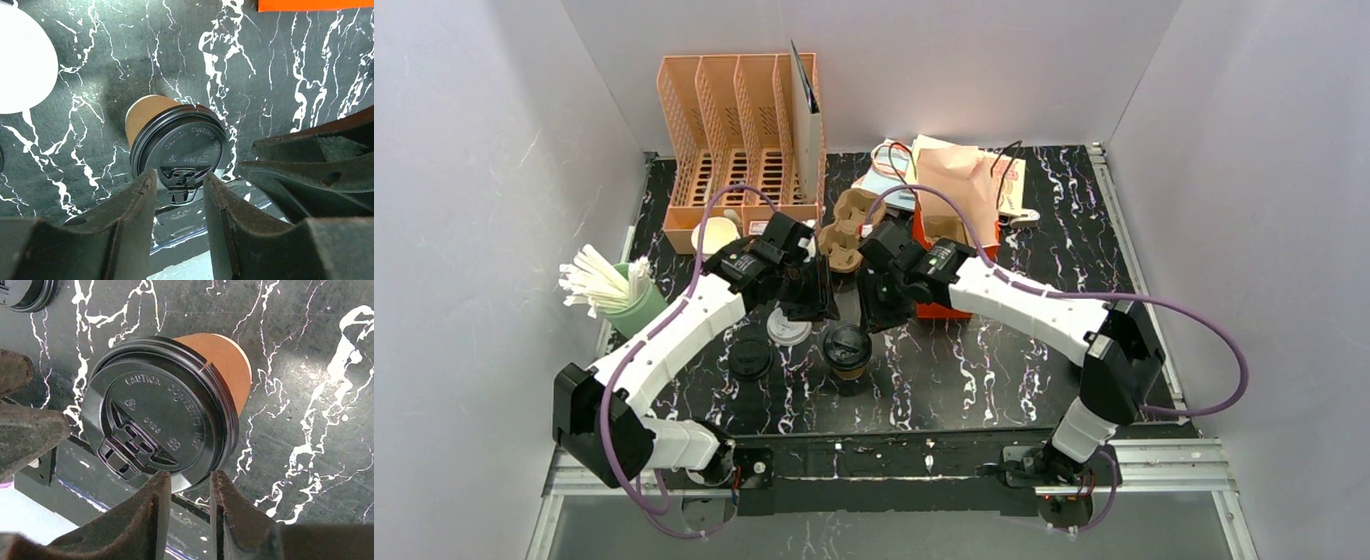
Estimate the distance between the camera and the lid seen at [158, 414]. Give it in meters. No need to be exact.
0.18
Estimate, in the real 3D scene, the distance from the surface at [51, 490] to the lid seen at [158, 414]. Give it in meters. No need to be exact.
0.30
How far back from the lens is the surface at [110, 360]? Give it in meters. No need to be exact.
0.18
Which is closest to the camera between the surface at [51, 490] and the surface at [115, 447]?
surface at [115, 447]
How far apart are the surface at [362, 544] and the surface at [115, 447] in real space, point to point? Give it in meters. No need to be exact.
0.18
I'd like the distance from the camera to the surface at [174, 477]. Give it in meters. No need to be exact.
0.19
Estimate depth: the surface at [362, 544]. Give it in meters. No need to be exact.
0.03
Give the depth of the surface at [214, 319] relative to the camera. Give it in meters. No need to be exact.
0.25
